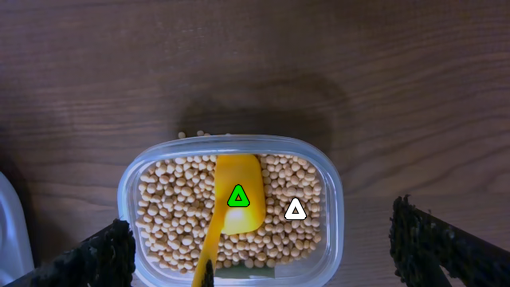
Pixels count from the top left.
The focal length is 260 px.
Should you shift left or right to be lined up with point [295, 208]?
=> right
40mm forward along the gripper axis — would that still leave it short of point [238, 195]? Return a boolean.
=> True
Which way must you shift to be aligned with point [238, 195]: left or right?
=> left
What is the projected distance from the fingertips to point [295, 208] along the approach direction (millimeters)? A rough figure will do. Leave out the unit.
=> 91
